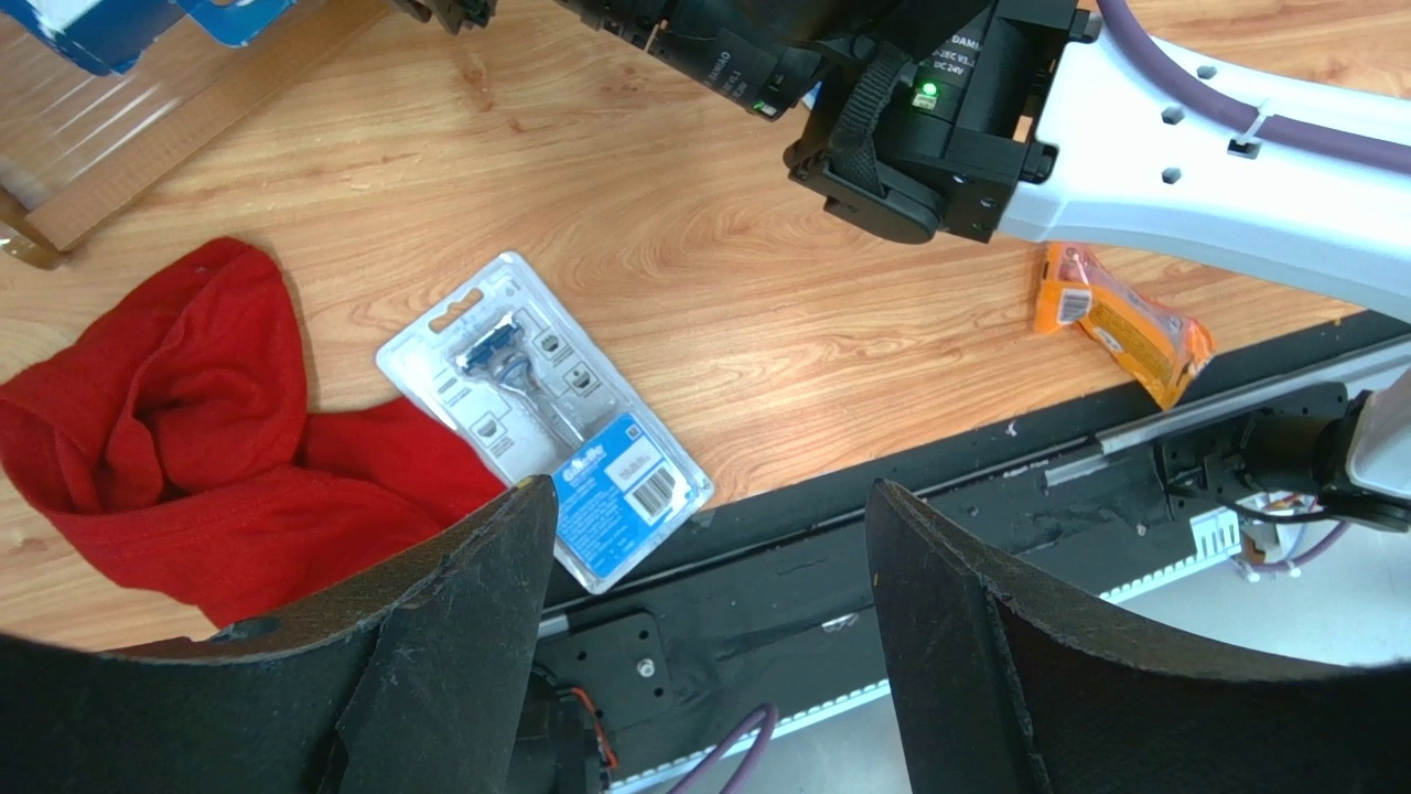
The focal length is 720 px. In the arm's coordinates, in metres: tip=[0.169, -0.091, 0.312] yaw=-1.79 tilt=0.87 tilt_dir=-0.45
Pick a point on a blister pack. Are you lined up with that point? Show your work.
Blister pack: at (538, 415)
Where the gripper would land if it went straight down: (589, 417)
Error right in the picture ≈ -0.031 m
Error up in the picture ≈ 0.002 m
Picture right, in the arm's axes = (cos(yaw), sin(yaw)) = (cos(-1.79), sin(-1.79)) = (-0.217, -0.976)
Picture up, in the arm's axes = (-sin(yaw), cos(yaw)) = (0.976, -0.217)
Move = error right · picture right + error up · picture up = -0.031 · (-0.217, -0.976) + 0.002 · (0.976, -0.217) = (0.009, 0.030) m
Target = tip + move = (0.169, -0.091) + (0.009, 0.030) = (0.178, -0.061) m
Length of the move = √(0.009² + 0.030²) = 0.031 m
Lined up (within 0.02 m)? 0.031 ≥ 0.02, so no
